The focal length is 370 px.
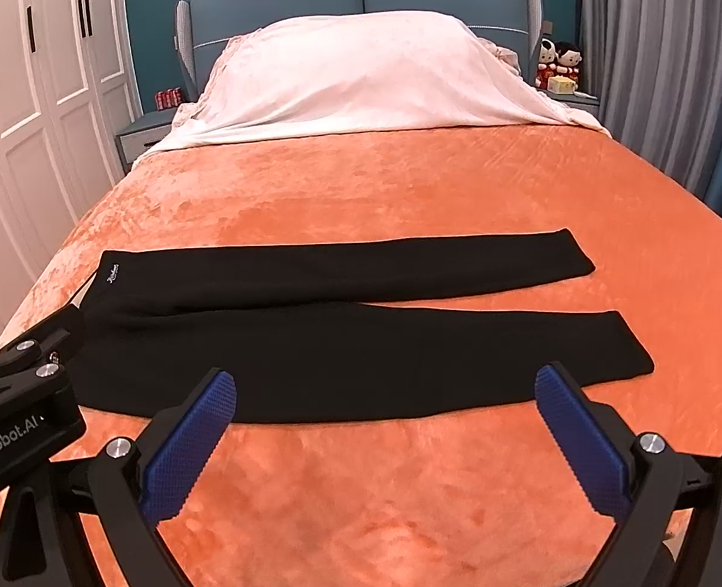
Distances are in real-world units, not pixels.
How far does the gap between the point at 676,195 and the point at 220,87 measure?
1.580 m

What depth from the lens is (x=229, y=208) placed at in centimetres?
72.2

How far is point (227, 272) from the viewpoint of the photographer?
539mm

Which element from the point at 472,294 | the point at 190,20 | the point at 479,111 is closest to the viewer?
the point at 472,294

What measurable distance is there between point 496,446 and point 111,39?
2.329m

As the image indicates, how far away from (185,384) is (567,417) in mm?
406

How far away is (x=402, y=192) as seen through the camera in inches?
28.77

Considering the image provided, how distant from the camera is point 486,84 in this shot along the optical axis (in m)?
1.032

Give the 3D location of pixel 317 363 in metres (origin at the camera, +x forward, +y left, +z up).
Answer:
(0.413, 0.049, -0.080)

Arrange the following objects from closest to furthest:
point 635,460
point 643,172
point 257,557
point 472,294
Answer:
point 635,460 → point 257,557 → point 472,294 → point 643,172

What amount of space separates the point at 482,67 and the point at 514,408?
1.125m

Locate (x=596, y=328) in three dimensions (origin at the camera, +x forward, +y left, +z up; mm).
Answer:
(416, -310, -54)

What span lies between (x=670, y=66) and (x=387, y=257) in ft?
5.041

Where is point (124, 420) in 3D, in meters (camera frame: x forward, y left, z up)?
(0.358, 0.284, -0.158)

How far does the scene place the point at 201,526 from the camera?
0.273m

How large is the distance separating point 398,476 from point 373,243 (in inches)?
14.44

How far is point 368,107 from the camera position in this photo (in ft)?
3.378

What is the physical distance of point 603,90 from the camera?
142.5 cm

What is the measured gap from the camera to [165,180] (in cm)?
86.9

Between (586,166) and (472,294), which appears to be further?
(586,166)

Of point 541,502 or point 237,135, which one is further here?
point 237,135

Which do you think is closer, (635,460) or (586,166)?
(635,460)

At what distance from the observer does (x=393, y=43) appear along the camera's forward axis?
970 mm
